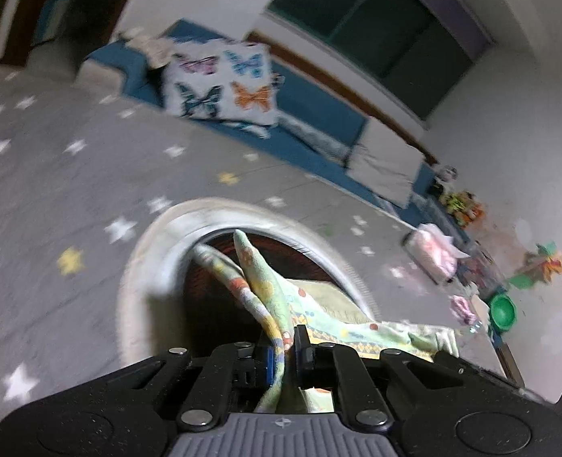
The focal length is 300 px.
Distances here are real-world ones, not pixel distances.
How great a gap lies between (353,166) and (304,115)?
18.95 inches

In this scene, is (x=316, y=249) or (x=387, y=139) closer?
(x=316, y=249)

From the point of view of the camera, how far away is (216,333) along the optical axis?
0.764 ft

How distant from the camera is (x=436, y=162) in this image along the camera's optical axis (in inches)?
102.63

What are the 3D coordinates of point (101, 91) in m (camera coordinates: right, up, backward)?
(-0.301, 0.241, -0.404)

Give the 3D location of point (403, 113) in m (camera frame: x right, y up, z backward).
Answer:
(1.194, 1.157, -2.644)

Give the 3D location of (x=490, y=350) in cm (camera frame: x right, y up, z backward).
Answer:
(50.0, -27.5, -54.1)

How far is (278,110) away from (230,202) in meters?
1.59

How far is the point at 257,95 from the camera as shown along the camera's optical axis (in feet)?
4.72

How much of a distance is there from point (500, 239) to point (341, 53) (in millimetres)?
2056

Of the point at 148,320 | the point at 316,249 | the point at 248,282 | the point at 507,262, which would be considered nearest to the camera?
the point at 248,282

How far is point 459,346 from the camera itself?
1.500 feet

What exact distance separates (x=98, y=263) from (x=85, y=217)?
0.05 metres

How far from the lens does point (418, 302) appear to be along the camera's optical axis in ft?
1.57

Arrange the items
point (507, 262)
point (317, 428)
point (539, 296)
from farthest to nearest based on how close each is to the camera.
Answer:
point (507, 262) → point (539, 296) → point (317, 428)

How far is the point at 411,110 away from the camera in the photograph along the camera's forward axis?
2779 millimetres

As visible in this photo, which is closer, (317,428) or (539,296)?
(317,428)

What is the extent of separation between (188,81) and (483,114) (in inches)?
100.60

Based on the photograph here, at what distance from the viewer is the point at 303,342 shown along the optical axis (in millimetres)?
121

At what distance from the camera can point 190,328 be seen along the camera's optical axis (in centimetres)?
22.2

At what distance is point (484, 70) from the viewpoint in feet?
7.38

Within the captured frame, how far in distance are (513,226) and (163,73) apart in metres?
2.46
